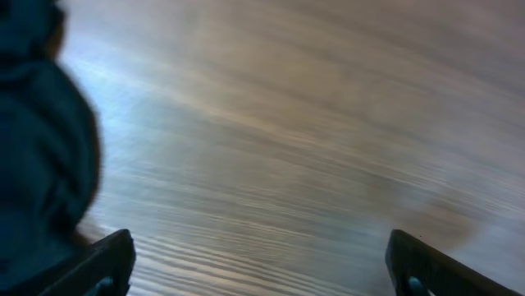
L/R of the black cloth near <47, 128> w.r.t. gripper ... Left.
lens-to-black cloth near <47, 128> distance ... 219 millimetres.
